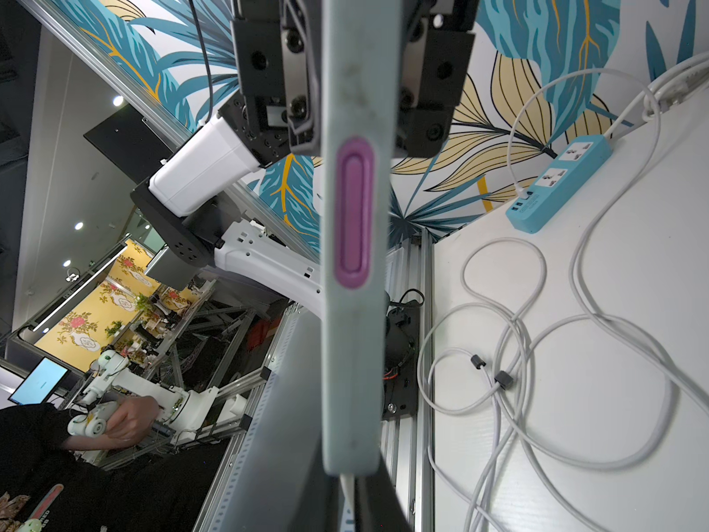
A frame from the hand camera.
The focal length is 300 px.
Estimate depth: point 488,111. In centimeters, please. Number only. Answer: 53.8
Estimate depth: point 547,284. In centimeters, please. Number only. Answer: 40.0
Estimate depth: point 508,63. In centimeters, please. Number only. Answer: 48.7
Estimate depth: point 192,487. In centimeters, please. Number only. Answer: 80.7
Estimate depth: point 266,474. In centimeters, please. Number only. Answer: 58.4
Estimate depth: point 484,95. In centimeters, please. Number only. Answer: 52.2
